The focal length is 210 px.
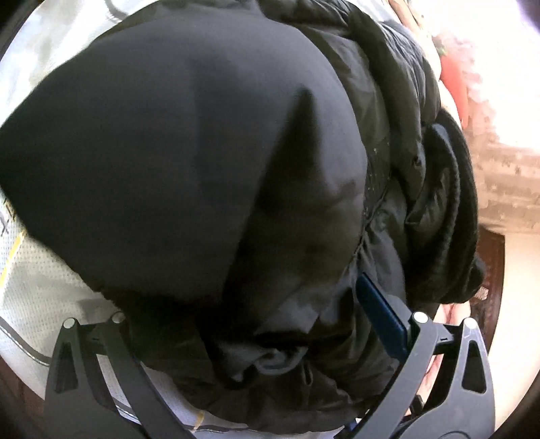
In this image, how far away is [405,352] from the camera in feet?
0.196

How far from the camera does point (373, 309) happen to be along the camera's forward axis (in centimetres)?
9.2

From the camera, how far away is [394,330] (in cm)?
7.2

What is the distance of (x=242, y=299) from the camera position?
8.0cm

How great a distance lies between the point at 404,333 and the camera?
0.066 m
